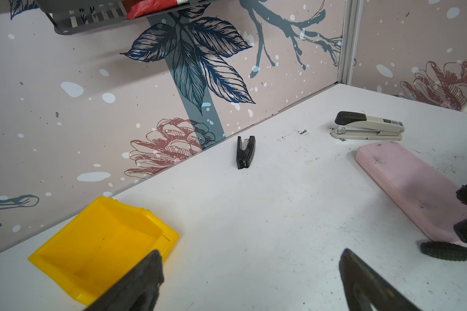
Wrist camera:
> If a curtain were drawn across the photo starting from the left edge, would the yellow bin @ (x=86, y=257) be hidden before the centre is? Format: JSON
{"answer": "yes"}
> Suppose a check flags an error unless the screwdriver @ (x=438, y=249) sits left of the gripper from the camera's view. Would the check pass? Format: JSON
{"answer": "no"}
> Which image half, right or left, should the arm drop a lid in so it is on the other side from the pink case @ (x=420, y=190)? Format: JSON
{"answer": "left"}
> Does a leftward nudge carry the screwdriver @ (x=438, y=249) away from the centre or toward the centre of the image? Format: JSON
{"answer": "toward the centre"}
